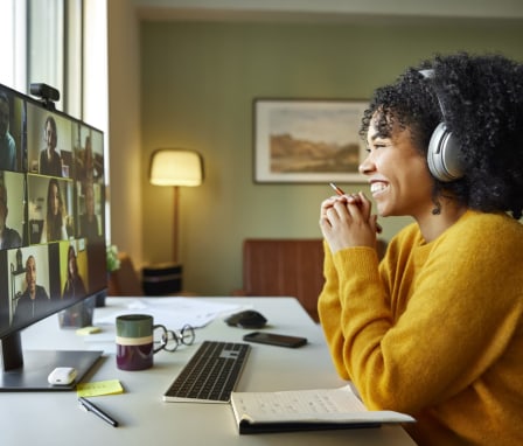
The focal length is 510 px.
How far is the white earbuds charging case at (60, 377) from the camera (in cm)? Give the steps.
Endpoints: (47, 376), (76, 376)
Real size ~ 5.2 cm
Size in pixels = 76 - 47 = 29 px
Depth = focal length * real size / size in pixels = 510 * 5.2 / 29 = 91.4 cm
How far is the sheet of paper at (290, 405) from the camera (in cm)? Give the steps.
Endpoints: (231, 407), (359, 399)
Real size ~ 21.1 cm
Size in pixels = sqrt((359 - 231)**2 + (407 - 399)**2) = 128 px
Depth = focal length * real size / size in pixels = 510 * 21.1 / 128 = 84.1 cm
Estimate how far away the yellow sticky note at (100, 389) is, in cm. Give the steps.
Endpoints: (76, 391), (123, 386)
Real size ~ 8.5 cm
Size in pixels = sqrt((123 - 76)**2 + (391 - 386)**2) = 47 px
Depth = focal length * real size / size in pixels = 510 * 8.5 / 47 = 92.2 cm
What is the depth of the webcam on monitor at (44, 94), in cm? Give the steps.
Endpoints: (29, 86), (59, 99)
Real size ~ 6.7 cm
Size in pixels = sqrt((59 - 29)**2 + (99 - 86)**2) = 33 px
Depth = focal length * real size / size in pixels = 510 * 6.7 / 33 = 103.5 cm
